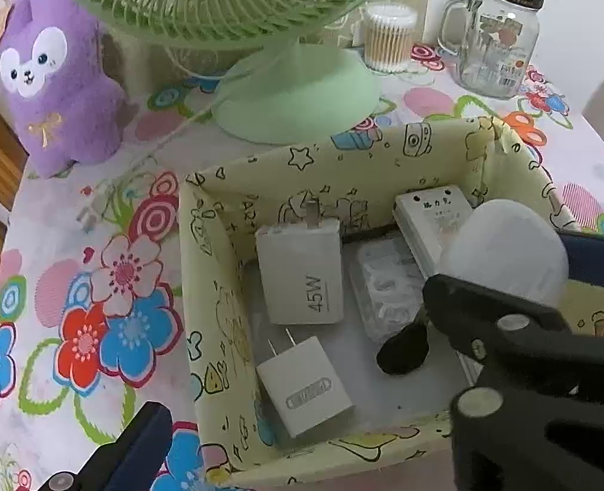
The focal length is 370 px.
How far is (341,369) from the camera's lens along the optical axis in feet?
0.699

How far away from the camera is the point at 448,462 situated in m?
0.183

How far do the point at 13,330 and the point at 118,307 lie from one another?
12.8 centimetres

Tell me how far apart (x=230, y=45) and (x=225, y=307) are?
0.186m

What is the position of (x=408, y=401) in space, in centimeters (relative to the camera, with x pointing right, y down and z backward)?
(6.5, 9.3, -20.0)

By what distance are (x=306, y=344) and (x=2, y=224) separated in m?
0.595

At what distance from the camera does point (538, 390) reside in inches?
2.20

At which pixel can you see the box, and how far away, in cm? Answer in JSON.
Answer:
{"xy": [217, 318], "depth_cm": 15.9}

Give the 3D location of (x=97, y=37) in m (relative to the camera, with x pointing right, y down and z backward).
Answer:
(-0.202, -0.219, -0.283)

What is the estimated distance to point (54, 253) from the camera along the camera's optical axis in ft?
0.973

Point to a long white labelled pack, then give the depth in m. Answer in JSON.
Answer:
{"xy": [431, 223], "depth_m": 0.203}

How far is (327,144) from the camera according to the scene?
189 mm

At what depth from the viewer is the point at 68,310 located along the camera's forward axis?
0.262m

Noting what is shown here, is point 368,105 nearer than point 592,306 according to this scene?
No

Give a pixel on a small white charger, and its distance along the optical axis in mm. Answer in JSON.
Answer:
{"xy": [306, 390], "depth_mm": 185}

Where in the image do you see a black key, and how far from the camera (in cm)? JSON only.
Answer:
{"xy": [401, 354], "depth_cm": 20.3}

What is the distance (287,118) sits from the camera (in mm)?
332

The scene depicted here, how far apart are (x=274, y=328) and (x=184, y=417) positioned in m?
0.085

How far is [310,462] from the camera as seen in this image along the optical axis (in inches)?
4.45

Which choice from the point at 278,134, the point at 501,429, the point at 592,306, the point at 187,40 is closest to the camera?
the point at 501,429

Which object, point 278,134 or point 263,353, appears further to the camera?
point 278,134
